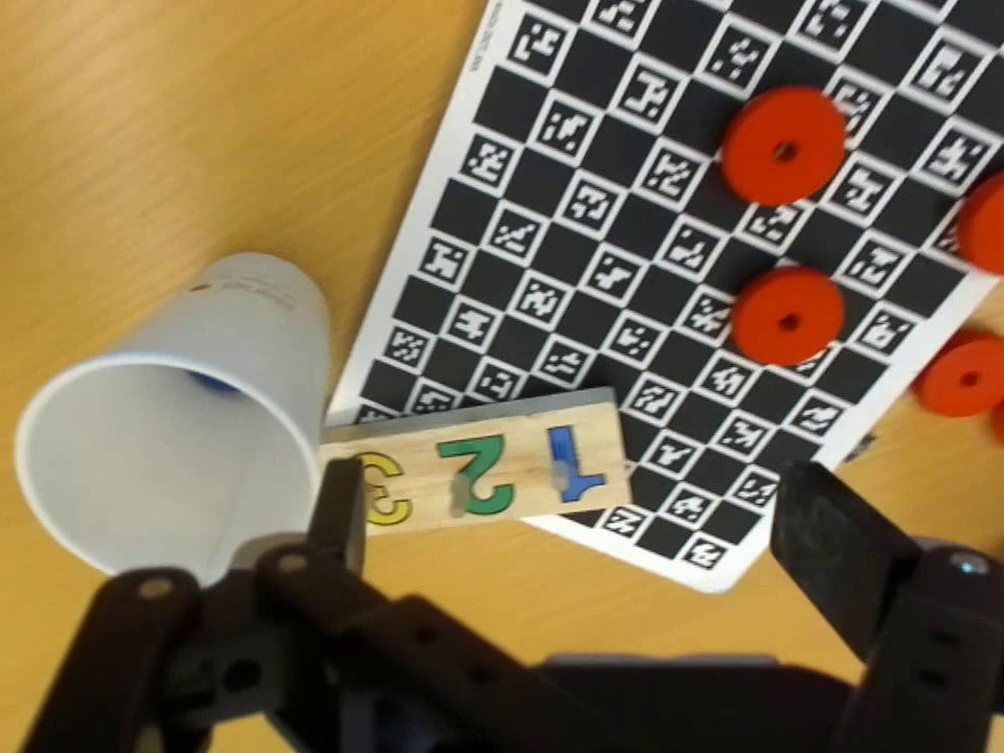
distance from the checkered board located at (579,249) to the white cup located at (166,458) is roughly 7 inches
The camera is separated from the checkered board located at (579,249) by 11 inches.
The distance between the camera and the orange-red disc located at (784,137) comes out to 10 inches.
The z-distance from the camera to the white cup located at (166,458) is 11 inches.
